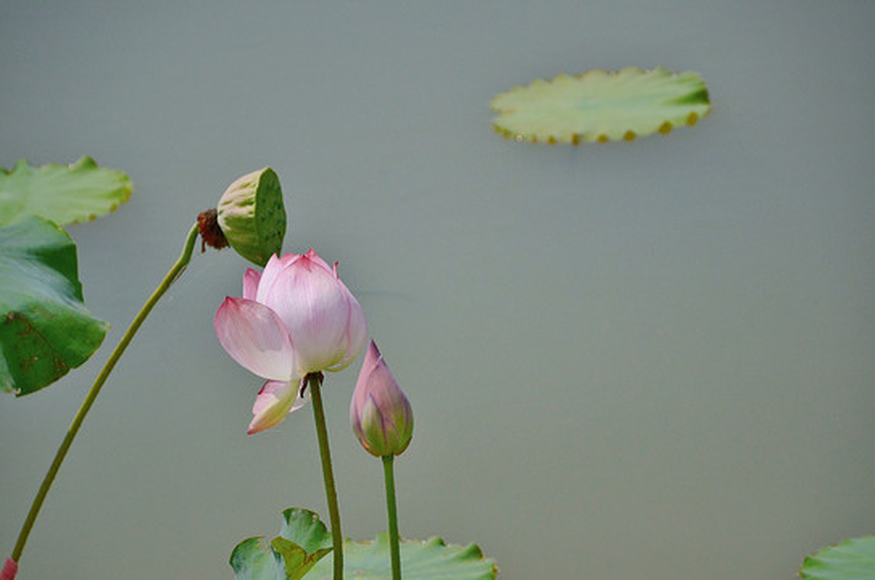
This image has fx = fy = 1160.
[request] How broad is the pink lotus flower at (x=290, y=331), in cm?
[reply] Looks like 16 cm.
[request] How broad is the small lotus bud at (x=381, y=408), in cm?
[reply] Looks like 5 cm.
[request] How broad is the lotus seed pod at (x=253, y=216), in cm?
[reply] Looks like 9 cm.
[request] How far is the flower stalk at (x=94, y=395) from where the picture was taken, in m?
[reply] It's roughly 1.16 m from the lens.
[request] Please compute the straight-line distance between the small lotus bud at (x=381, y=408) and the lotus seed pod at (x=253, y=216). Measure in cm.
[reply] approx 25 cm
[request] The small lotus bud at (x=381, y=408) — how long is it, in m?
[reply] About 0.09 m.
